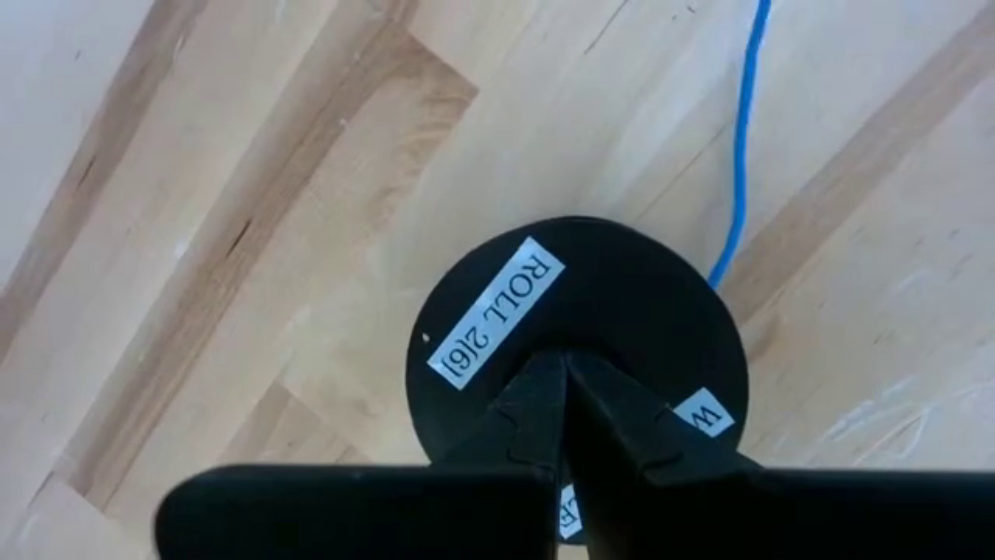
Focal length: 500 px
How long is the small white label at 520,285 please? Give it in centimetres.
3.7cm
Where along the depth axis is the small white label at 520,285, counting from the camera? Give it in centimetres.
10.8cm
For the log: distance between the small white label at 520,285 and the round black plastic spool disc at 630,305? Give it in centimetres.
2.4cm
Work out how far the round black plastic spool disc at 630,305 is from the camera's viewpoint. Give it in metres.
0.106m
